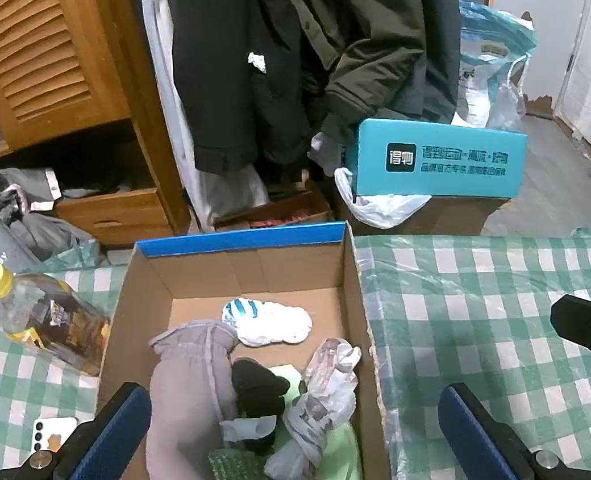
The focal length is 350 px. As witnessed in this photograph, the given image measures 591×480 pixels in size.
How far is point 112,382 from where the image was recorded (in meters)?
0.258

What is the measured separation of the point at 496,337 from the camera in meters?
0.368

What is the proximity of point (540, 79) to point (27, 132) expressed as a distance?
6.978ft

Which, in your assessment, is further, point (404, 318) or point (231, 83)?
point (231, 83)

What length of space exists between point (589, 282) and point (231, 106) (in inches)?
25.78

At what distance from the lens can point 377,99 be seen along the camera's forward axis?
51.0cm

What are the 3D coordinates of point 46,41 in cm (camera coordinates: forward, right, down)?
(47.3, -48.1, -41.4)

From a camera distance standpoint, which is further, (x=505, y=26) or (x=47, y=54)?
(x=47, y=54)

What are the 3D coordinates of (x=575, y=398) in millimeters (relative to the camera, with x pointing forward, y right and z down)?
(303, 362, 187)

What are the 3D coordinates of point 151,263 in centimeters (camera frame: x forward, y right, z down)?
(36.9, -16.2, 2.4)

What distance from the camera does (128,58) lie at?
1.918 feet

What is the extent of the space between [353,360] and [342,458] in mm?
98

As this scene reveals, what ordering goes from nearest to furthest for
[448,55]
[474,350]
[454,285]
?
[474,350]
[454,285]
[448,55]

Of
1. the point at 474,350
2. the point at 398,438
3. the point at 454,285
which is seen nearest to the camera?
the point at 398,438

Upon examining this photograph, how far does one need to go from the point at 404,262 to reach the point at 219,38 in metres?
0.439

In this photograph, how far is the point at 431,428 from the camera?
29.6 cm

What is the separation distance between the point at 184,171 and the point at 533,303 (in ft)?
2.281

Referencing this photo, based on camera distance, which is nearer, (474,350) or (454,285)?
(474,350)

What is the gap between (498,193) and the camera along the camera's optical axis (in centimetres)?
59.9

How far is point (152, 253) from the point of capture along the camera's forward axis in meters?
0.355

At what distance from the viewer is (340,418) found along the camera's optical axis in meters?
0.282

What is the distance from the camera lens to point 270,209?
0.864m

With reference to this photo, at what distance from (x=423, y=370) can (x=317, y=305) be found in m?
0.145
